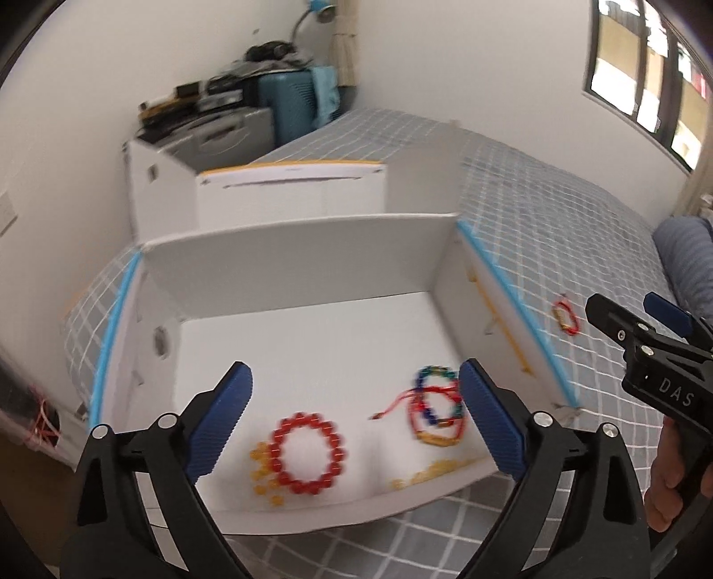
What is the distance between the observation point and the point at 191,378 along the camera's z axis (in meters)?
0.246

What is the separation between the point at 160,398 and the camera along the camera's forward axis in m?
0.200

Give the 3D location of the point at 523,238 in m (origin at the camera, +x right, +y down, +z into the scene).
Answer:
(0.373, -0.122, 0.517)

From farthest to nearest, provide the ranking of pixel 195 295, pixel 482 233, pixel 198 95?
pixel 198 95, pixel 482 233, pixel 195 295

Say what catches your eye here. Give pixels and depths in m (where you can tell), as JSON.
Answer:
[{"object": "white cardboard box", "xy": [303, 263], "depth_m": 0.275}, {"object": "red bead bracelet", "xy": [308, 454]}, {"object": "multicolour bead bracelet", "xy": [439, 409]}]

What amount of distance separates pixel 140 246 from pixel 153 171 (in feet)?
0.339

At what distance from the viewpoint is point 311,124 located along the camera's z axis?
882 mm

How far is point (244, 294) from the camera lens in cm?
28.5

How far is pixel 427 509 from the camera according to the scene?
0.601 feet

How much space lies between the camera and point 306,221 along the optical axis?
0.788 feet

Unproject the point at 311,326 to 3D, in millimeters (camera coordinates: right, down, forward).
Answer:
(-49, 38, 308)

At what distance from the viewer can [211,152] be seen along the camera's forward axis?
1.944ft

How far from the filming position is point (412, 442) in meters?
0.228

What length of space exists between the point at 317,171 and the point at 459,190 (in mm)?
268

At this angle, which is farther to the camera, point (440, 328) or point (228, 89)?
point (228, 89)

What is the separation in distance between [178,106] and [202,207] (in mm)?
493

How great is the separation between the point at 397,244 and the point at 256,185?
283 mm

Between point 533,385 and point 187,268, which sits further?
point 187,268
